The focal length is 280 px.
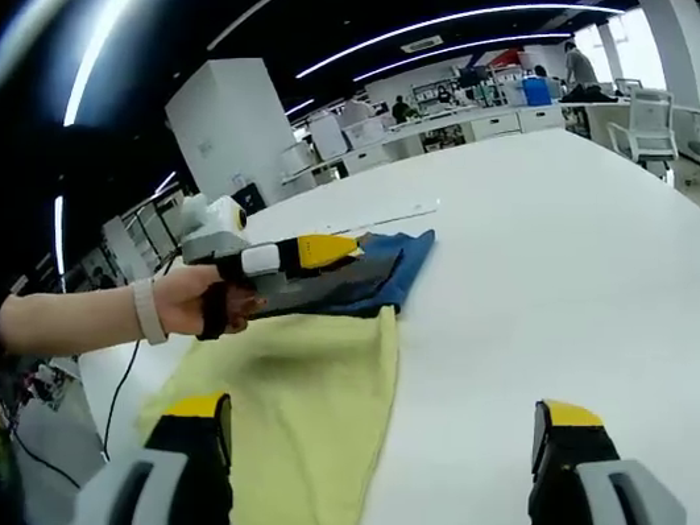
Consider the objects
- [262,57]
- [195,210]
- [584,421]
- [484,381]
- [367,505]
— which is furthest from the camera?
[262,57]

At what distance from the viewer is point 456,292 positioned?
25.7cm

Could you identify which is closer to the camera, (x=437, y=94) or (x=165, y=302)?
(x=165, y=302)

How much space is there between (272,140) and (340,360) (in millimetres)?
3208

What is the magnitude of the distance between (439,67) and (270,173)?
4895 mm

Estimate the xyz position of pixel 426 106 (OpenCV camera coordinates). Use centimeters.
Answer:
(153.1, -332.5, 506.0)

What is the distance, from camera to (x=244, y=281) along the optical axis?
0.242 meters

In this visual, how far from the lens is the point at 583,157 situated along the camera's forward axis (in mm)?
417

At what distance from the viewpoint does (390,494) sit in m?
0.121

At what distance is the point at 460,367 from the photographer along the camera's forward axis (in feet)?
0.600

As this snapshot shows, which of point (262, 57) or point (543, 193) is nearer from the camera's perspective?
point (543, 193)

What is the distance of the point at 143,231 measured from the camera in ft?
15.984

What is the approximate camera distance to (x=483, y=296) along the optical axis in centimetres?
23.5

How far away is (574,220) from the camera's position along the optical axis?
0.859 feet

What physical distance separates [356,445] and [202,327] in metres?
0.185

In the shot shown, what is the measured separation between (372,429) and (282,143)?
3.378 m

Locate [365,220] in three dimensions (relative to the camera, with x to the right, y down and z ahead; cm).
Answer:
(3.1, -8.3, 55.0)

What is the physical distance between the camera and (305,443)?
17.5 cm

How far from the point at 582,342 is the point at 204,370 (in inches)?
16.03

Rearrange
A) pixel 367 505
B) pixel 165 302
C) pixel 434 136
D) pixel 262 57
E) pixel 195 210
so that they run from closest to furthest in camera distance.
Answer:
pixel 367 505 < pixel 165 302 < pixel 195 210 < pixel 262 57 < pixel 434 136

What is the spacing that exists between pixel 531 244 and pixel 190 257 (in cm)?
36.7

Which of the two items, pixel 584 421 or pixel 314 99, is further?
pixel 314 99

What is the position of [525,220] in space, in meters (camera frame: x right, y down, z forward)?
(0.229, -0.057, 0.312)
